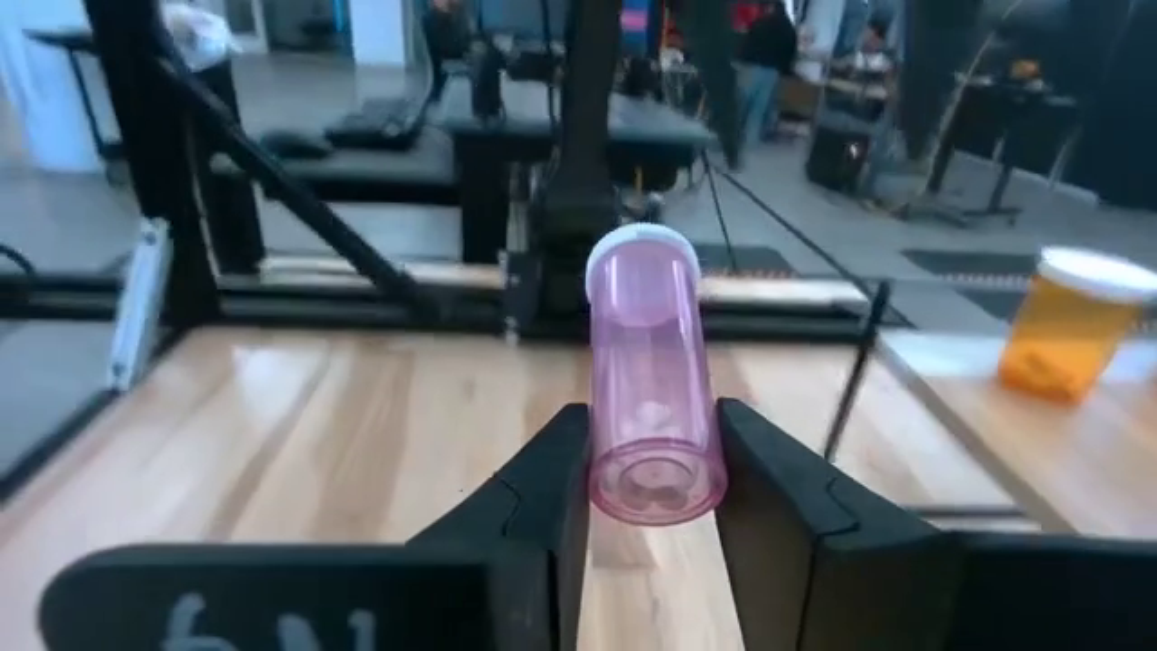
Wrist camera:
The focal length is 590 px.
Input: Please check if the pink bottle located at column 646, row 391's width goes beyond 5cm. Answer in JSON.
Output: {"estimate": false}
